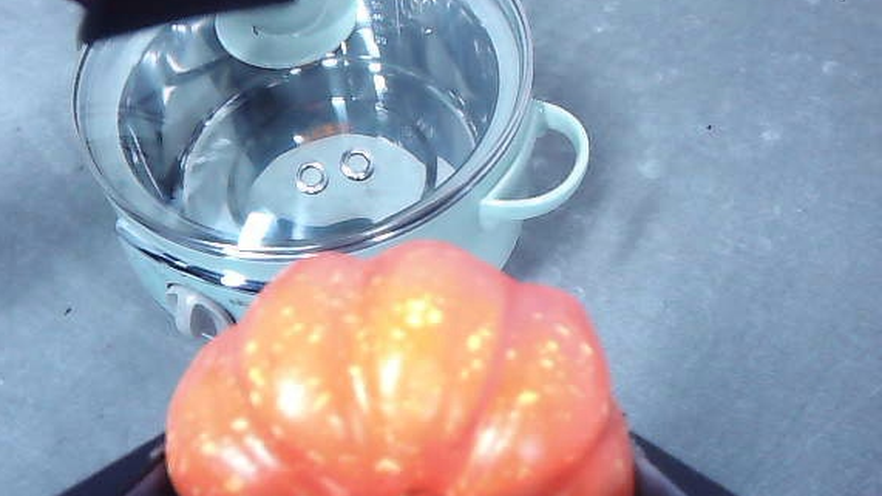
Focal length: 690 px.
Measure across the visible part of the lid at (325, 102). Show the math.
Physical size ≈ 23.2 cm
Edges: (113, 200), (522, 12)
Size in pixels = √((522 - 113)² + (200 - 12)²) = 450 px
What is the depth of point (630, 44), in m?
0.546
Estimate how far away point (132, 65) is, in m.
0.405
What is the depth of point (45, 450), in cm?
41.9
